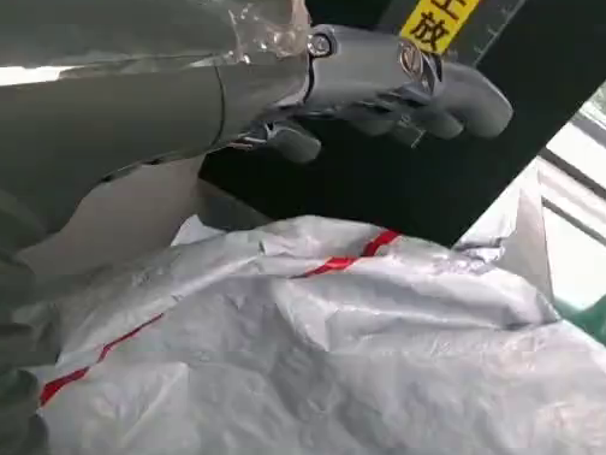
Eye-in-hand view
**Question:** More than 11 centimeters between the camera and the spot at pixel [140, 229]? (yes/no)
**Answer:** yes

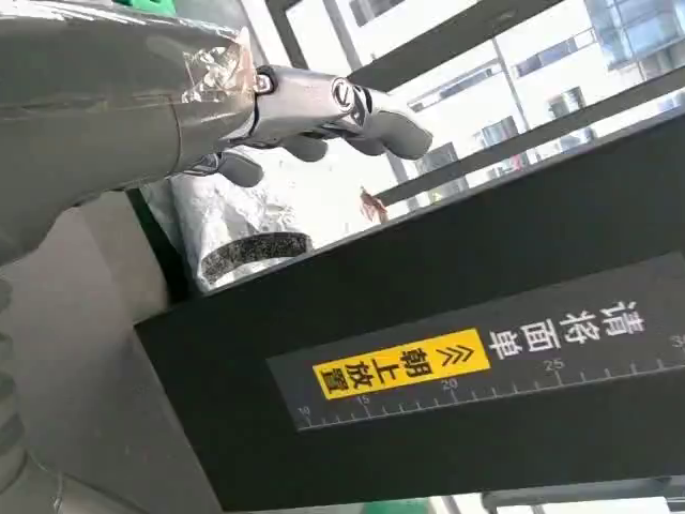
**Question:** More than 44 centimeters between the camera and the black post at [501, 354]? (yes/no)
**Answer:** no

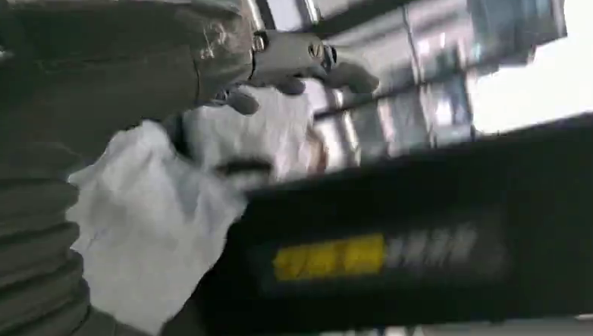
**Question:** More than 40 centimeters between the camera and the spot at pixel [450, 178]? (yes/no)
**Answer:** no

